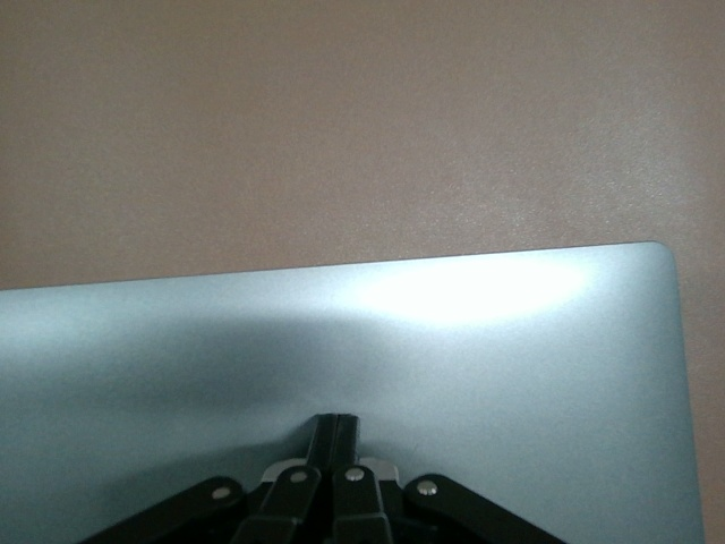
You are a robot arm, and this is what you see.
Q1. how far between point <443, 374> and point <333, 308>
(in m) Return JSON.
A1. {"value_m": 0.049}

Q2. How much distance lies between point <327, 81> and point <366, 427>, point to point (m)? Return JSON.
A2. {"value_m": 0.135}

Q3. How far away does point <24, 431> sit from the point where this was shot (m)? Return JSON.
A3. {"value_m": 0.151}

